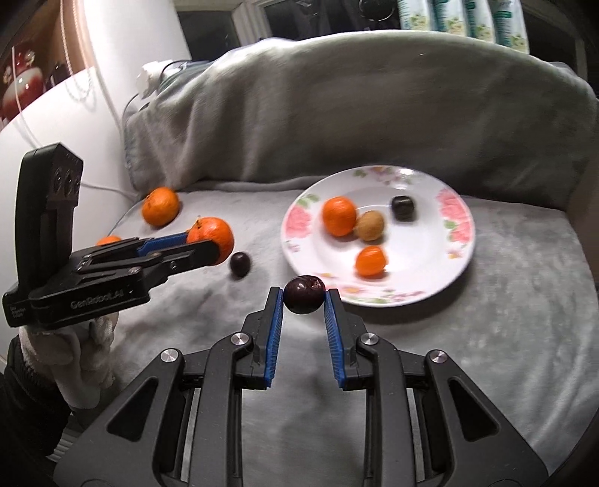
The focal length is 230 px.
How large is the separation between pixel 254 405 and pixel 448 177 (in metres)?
0.30

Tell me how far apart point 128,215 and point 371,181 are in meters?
0.51

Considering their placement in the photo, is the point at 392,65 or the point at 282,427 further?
the point at 392,65

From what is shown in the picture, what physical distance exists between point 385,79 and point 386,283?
0.648ft

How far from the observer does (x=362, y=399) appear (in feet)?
0.39

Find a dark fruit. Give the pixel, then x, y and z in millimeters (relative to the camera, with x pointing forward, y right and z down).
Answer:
(403, 207), at (212, 102, -29)

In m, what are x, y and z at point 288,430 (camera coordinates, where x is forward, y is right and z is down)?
(0.112, -0.008, 0.128)

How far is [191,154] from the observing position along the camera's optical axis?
0.33 m

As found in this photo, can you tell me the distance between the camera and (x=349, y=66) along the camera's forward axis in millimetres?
186

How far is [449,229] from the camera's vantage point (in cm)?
17.9

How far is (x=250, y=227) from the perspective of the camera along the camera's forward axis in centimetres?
27.9

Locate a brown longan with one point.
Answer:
[370, 225]

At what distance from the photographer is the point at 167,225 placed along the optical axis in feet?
1.11

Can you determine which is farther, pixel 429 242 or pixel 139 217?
pixel 139 217

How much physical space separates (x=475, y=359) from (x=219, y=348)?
166 mm

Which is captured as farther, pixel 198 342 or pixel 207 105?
pixel 207 105

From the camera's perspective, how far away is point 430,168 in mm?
234

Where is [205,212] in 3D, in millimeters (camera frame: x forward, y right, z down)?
(332, -147, -36)

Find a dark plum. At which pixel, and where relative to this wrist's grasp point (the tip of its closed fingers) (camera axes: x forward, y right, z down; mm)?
(304, 294), offset (-16, 1, -7)

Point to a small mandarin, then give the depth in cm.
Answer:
[339,215], 20.9 cm

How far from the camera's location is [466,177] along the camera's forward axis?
0.22 meters

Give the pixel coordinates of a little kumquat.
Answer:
(371,260)

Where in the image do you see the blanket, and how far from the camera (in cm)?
(487,337), 11.9 cm
